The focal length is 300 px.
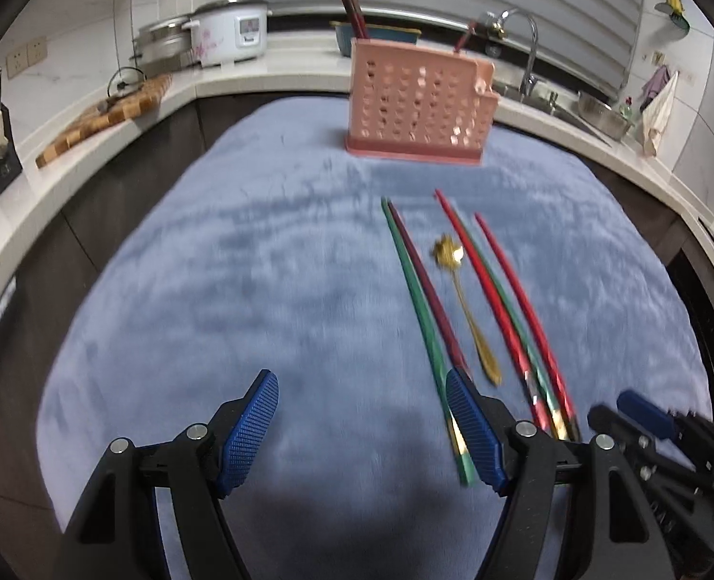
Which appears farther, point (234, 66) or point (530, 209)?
point (234, 66)

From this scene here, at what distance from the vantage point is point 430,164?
33.4 centimetres

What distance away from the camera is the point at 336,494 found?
0.123 m

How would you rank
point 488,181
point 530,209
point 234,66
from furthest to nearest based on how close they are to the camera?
point 234,66 → point 488,181 → point 530,209

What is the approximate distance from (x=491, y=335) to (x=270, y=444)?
0.157 meters

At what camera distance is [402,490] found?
126 mm

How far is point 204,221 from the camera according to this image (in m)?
0.237

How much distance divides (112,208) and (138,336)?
40.1cm

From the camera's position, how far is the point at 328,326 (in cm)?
18.2

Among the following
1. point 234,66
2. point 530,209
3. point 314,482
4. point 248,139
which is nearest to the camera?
point 314,482

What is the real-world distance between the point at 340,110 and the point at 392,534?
22.25 inches

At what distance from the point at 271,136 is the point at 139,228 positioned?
225mm

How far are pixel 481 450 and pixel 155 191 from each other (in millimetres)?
676

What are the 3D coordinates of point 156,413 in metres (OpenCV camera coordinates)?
(-0.120, 0.073, 0.135)

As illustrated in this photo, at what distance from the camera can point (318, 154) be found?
328 mm

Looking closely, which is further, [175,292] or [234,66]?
[234,66]

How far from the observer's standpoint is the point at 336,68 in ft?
1.726

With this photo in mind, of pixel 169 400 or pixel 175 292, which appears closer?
pixel 169 400

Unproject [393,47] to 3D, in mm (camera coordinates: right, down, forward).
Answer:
(37, -252, 228)

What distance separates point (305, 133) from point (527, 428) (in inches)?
16.53

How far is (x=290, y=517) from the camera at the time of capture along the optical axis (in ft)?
0.370

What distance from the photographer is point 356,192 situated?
276mm

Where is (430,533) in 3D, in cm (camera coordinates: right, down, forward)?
(3.8, 12.6, 11.0)
